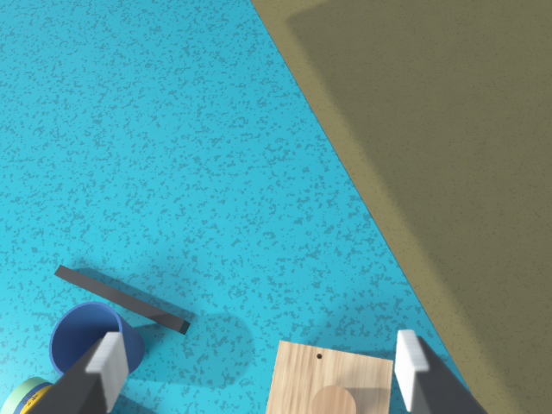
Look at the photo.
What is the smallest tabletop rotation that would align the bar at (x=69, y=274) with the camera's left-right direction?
24 degrees
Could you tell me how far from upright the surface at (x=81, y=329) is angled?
9 degrees
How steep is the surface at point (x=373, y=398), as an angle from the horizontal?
0 degrees
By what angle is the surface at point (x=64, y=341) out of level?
81 degrees
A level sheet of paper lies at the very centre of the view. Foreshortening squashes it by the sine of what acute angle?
62 degrees
